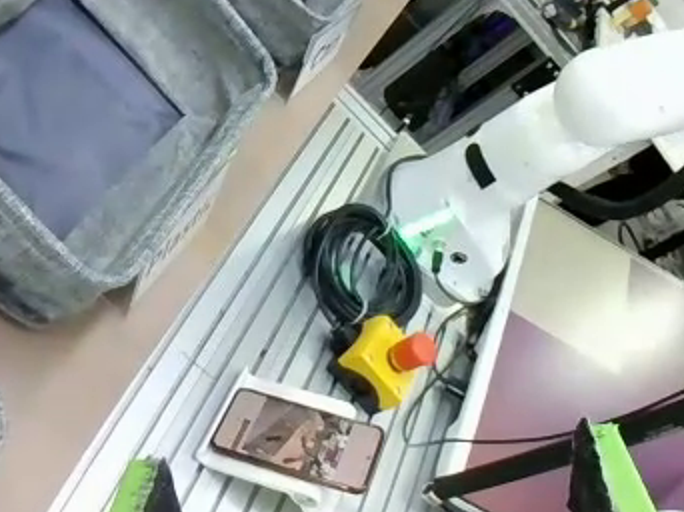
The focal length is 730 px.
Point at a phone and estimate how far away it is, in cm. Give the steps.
Pixel: (287, 437)
Edges: (223, 418), (377, 463)
Span in pixels = √((377 - 223)² + (463 - 418)²) = 160 px
True span ≈ 14.7 cm
Distance from the camera = focal length × true span / span in pixels = 730 × 14.7 / 160 = 67.1 cm
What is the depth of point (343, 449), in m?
0.64
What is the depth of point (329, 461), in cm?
63.0
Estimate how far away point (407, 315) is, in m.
0.88
